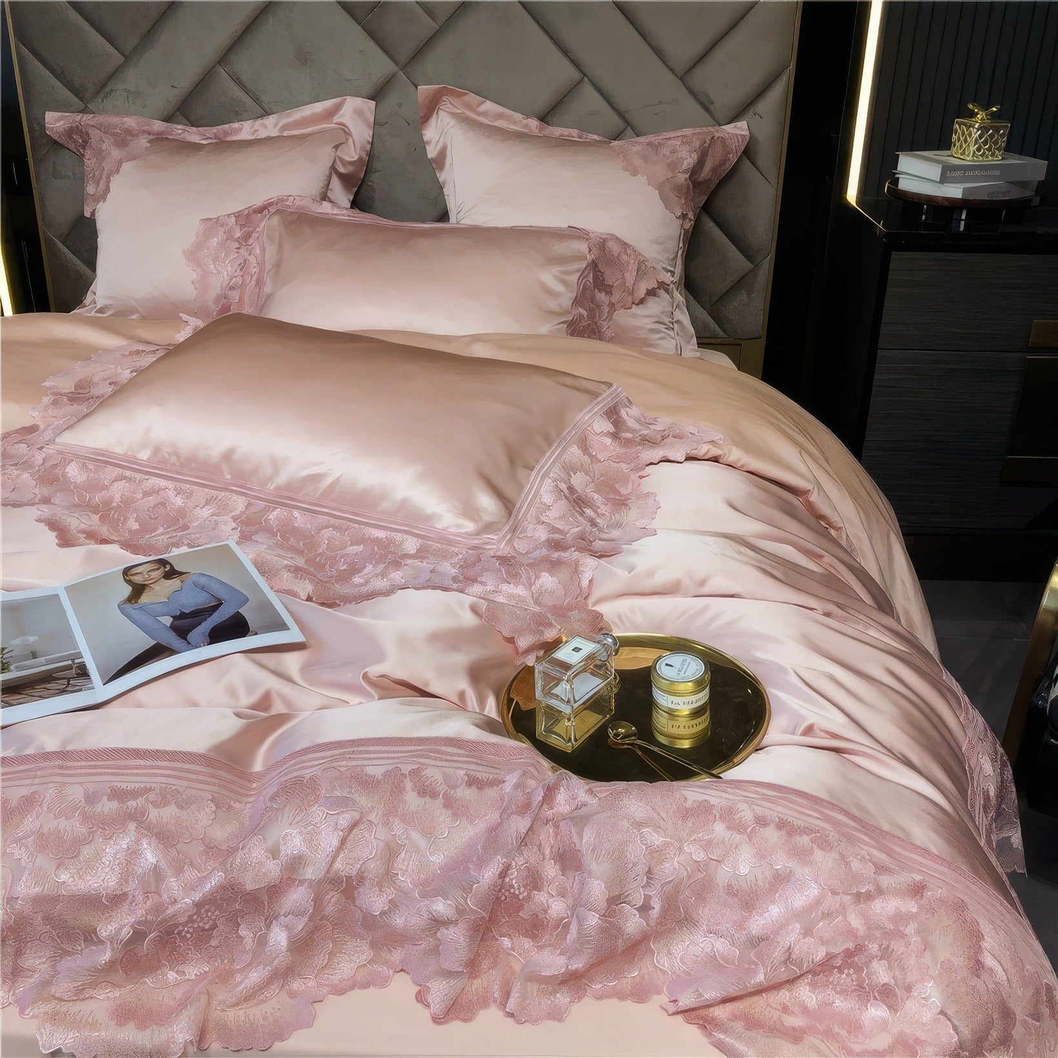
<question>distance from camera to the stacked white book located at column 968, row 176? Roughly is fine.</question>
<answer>Roughly 3.0 m</answer>
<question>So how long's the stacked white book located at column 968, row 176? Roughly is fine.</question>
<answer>Roughly 0.3 m</answer>
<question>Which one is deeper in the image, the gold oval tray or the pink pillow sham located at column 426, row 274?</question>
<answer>The pink pillow sham</answer>
